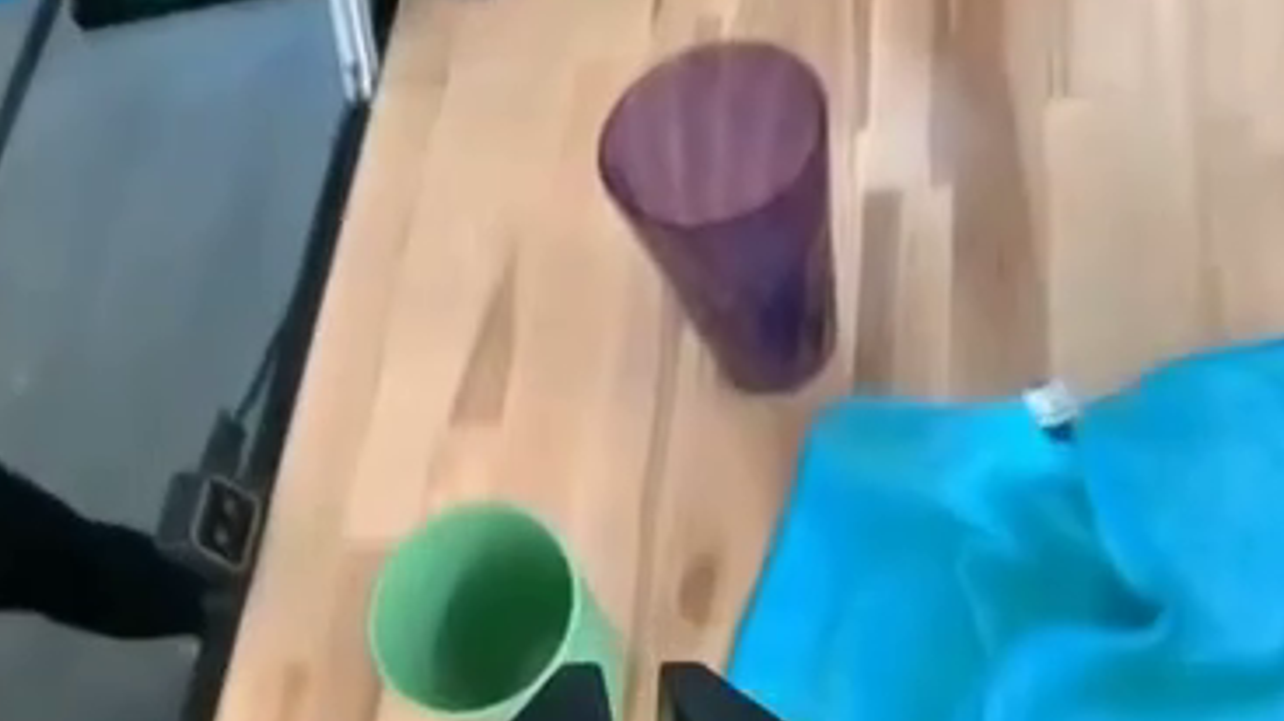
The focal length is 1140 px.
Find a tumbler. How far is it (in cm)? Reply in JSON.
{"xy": [722, 197], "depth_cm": 44.0}
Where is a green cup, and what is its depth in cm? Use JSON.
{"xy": [474, 614], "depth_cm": 49.7}
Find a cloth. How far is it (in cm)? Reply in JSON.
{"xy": [1086, 617], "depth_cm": 45.5}
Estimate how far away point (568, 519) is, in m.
0.570
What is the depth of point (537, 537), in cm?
44.8
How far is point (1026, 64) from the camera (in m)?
0.581
